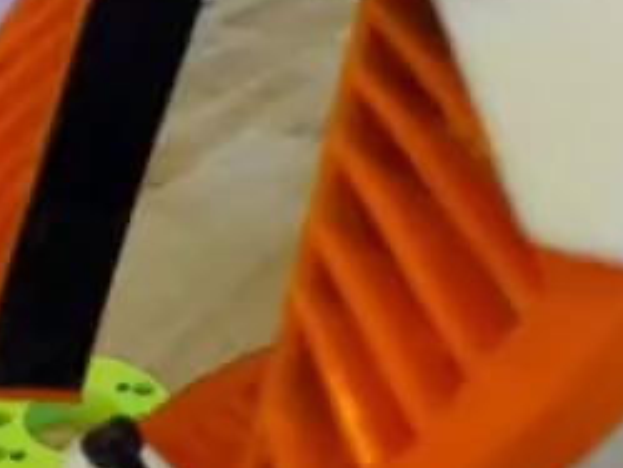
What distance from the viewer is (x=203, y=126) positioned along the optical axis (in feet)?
2.177

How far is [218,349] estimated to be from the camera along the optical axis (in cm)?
44.8

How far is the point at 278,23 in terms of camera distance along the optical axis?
88.6cm

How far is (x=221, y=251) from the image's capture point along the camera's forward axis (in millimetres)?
526

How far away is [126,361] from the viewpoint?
0.427 meters

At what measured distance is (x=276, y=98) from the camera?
732mm

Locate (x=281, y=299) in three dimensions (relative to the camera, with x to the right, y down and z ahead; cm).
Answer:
(-1.6, 3.6, 49.8)

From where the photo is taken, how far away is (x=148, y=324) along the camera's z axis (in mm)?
456

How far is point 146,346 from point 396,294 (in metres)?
0.354

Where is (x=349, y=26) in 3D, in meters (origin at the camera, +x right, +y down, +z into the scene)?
(0.037, -0.202, 0.917)

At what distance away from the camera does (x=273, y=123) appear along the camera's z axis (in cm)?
68.9

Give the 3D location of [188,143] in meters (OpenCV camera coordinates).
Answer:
(-0.084, -0.061, 0.635)

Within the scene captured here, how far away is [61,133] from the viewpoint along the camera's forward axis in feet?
0.496
